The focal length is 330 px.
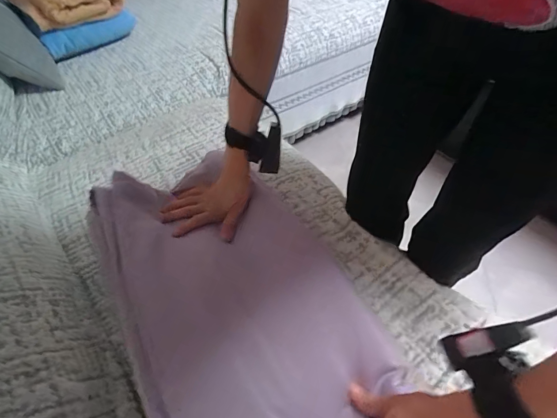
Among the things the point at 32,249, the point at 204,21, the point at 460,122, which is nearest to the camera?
the point at 32,249

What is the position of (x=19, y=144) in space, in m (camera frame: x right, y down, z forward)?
(-0.628, -0.158, 0.724)

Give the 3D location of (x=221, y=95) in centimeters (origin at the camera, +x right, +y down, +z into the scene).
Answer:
(-16.9, -33.1, 92.8)

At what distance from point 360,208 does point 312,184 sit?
0.321ft

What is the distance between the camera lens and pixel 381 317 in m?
0.490

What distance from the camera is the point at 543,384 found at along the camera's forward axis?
0.260 metres

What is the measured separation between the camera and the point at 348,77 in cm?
126.5

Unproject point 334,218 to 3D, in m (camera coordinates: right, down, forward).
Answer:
(0.093, 0.014, 0.578)

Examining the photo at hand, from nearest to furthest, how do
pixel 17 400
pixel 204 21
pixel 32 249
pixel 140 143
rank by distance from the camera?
pixel 17 400
pixel 32 249
pixel 140 143
pixel 204 21

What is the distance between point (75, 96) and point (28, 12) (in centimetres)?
27.9

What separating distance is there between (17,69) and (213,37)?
56.6 centimetres

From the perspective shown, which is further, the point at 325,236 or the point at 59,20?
the point at 59,20

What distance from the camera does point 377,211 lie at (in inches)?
23.28

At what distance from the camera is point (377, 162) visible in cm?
57.5

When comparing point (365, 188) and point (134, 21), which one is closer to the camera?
point (365, 188)

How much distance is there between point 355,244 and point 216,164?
26.3 cm

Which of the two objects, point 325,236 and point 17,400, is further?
point 325,236

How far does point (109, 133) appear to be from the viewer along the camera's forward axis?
79.9 centimetres

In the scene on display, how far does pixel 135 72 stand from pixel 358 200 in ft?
2.444

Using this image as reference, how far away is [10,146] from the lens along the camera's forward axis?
2.298ft

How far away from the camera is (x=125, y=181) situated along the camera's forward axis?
1.606ft

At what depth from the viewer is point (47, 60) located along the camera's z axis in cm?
87.6

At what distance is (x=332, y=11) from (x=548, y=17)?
1123mm
